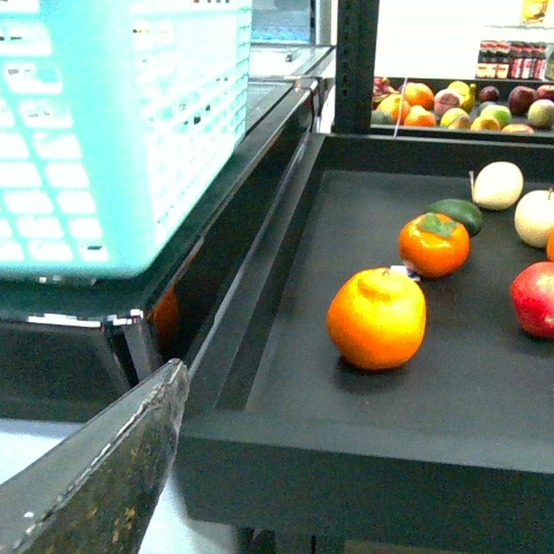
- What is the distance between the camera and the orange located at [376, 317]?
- 42.8 cm
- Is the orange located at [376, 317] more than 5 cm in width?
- yep
